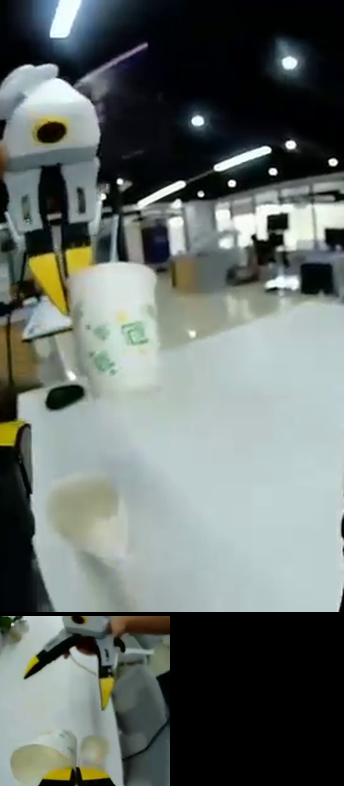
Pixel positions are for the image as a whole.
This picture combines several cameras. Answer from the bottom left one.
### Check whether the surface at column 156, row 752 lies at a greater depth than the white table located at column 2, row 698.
no

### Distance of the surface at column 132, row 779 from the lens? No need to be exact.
It's roughly 32 centimetres from the lens.

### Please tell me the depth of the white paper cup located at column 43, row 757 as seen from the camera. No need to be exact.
Somewhere near 9 centimetres.

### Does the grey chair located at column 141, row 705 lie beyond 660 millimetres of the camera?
no

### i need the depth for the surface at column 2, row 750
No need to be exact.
That's 34 centimetres.

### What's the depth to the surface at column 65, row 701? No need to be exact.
Its depth is about 43 centimetres.

